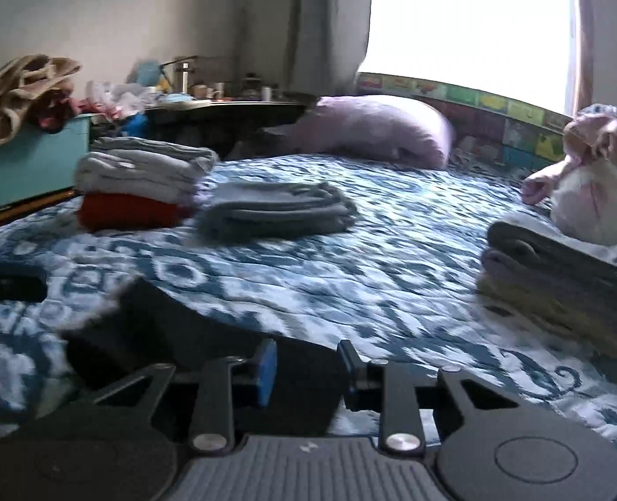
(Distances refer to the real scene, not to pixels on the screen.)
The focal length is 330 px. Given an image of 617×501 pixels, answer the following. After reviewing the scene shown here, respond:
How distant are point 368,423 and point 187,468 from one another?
184 millimetres

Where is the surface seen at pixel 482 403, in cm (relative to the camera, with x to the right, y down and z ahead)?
(4.5, 3.8, 6.9)

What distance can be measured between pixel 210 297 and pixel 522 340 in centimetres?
36.8

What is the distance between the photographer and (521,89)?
50.98 inches

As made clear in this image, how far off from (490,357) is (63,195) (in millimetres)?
1415

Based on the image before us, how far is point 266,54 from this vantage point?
1986mm

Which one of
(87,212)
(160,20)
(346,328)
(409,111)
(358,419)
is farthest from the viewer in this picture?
(160,20)

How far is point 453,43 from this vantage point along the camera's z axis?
4.552 ft

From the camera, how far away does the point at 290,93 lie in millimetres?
1856

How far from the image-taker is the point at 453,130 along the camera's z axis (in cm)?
143.4

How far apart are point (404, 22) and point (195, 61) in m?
1.21

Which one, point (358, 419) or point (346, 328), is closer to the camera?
point (358, 419)

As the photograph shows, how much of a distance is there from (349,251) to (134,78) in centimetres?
178.2

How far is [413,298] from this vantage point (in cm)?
38.6

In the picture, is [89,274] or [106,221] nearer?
[89,274]

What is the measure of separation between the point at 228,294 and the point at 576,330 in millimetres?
453

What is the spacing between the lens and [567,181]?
28.95 inches

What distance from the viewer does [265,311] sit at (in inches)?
13.36

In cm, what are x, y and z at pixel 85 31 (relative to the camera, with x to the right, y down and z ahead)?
(-119.9, -122.1, 116.6)

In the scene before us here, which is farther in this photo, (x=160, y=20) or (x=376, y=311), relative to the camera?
(x=160, y=20)

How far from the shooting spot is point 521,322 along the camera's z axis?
0.34 m

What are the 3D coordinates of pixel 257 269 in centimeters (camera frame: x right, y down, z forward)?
(-6.5, 2.4, 41.6)

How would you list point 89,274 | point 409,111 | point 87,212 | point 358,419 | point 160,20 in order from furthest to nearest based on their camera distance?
point 160,20 → point 409,111 → point 87,212 → point 89,274 → point 358,419
